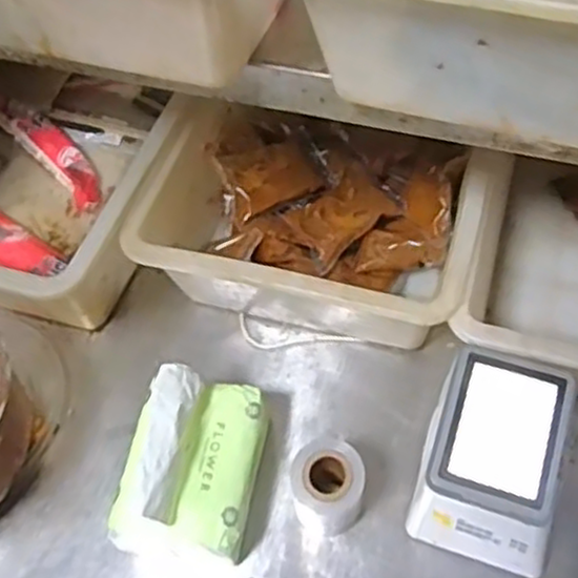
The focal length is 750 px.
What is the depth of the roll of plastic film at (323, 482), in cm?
55.2
